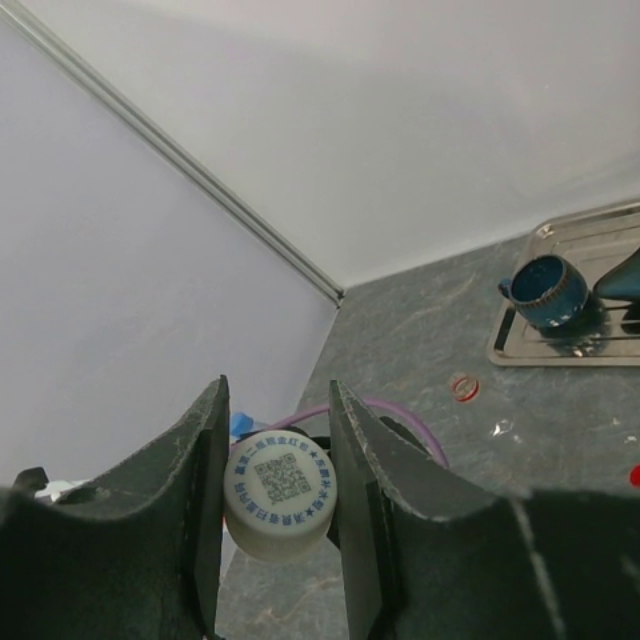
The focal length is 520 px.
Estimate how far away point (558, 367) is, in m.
0.630
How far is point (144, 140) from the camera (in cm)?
99.9
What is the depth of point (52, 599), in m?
0.037
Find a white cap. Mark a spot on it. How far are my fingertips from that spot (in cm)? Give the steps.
Where the fingertips would meet: at (281, 394), depth ≈ 14.9 cm
White cap: at (280, 487), depth ≈ 11.2 cm
Forward = object depth − fingertip depth = 11.2 − 14.9 = -3.7 cm
Right of the fingertips ≈ 0.0 cm
Down from the fingertips ≈ 1.5 cm
Distance = √(forward² + right² + down²) = √((-3.7)² + 0.0² + 1.5²) = 4.0 cm
